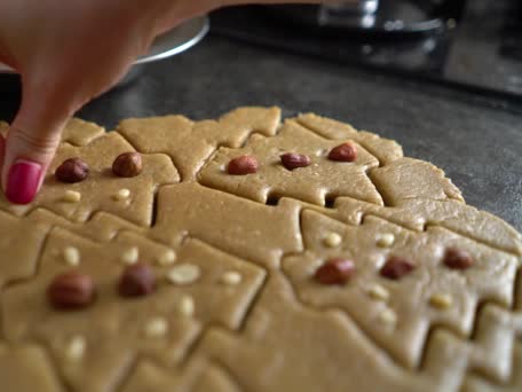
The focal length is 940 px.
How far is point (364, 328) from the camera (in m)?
0.293
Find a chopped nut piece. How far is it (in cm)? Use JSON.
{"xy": [70, 291], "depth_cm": 29.4}
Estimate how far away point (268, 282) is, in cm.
30.7
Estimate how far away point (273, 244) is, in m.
0.322
